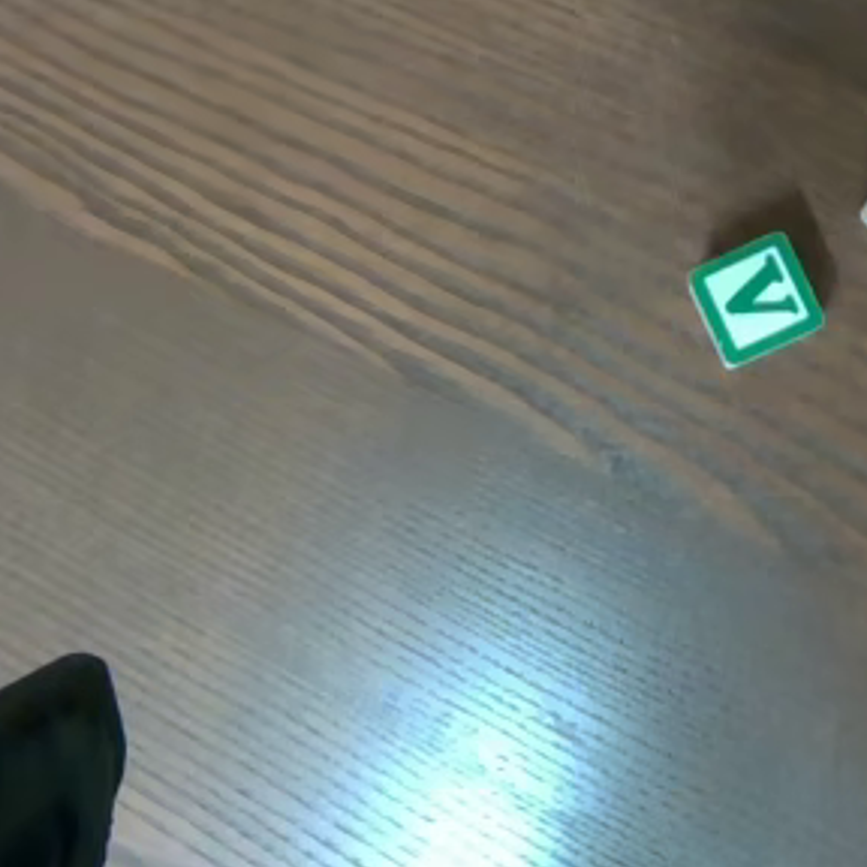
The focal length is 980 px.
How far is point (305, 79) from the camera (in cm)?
33.0
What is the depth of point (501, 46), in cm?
32.2
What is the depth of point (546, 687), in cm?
31.4
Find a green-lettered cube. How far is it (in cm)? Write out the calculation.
Position in the image: (751, 290)
Edge pixels: (704, 323), (805, 277)
Size in pixels = sqrt((805 - 704)**2 + (323 - 277)**2) = 111 px
True size ~ 3.1 cm
Depth = focal length * true size / size in pixels = 980 * 3.1 / 111 = 27.4 cm
